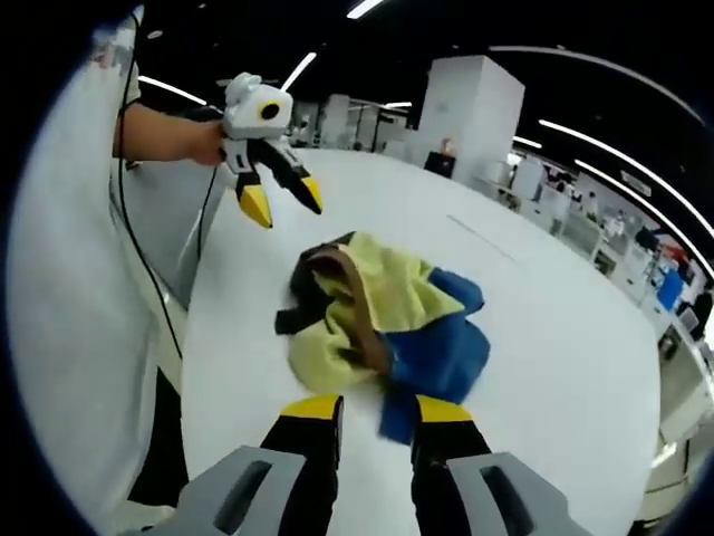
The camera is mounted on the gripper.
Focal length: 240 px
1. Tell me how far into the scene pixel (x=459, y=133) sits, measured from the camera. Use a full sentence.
Relative to the camera, pixel (x=459, y=133) sits at a depth of 236 centimetres.
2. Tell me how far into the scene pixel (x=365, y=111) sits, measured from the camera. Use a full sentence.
Relative to the camera, pixel (x=365, y=111) sits at a depth of 444 centimetres.
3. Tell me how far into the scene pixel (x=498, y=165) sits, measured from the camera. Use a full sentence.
Relative to the camera, pixel (x=498, y=165) sits at a depth of 214 centimetres.
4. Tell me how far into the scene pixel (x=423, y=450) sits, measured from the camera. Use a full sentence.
Relative to the camera, pixel (x=423, y=450) sits at a depth of 6 centimetres.
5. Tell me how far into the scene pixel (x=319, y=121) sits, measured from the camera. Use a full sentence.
Relative to the camera, pixel (x=319, y=121) sits at a depth of 452 centimetres.
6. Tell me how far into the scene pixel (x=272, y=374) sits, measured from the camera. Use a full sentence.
Relative to the camera, pixel (x=272, y=374) sits at a depth of 17 centimetres.
